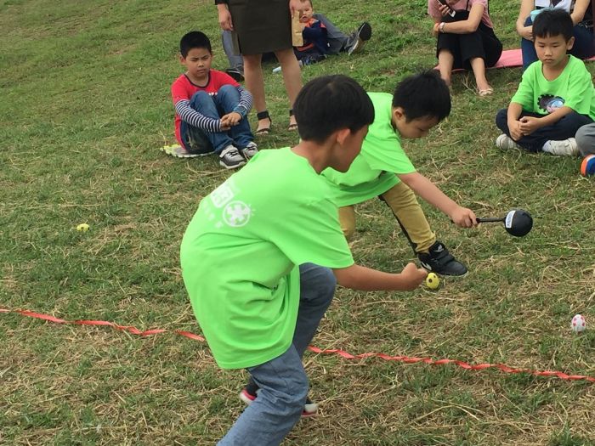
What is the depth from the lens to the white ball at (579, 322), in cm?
299.4
